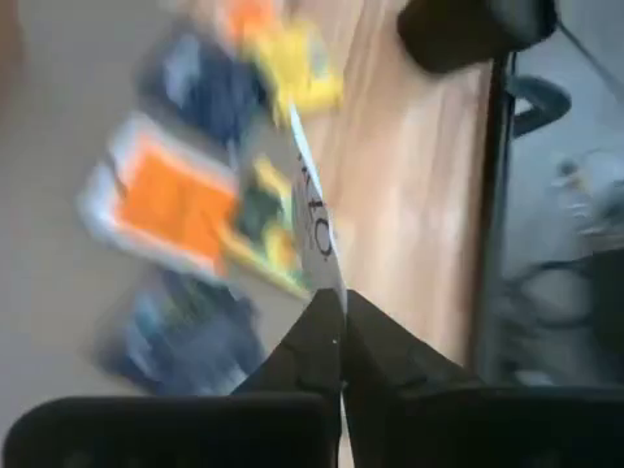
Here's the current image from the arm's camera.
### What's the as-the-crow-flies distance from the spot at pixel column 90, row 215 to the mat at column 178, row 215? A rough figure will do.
5 cm

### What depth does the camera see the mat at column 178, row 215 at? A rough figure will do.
25 cm

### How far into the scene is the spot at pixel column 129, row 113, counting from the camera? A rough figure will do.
25 cm

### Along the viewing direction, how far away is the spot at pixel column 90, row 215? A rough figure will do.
22 cm

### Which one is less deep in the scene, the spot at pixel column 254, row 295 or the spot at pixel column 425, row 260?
the spot at pixel column 254, row 295

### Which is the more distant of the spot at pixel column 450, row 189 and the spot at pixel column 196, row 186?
the spot at pixel column 450, row 189

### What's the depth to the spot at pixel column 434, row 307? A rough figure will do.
36 cm

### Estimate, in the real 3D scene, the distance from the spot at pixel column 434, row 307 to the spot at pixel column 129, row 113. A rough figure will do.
28 cm

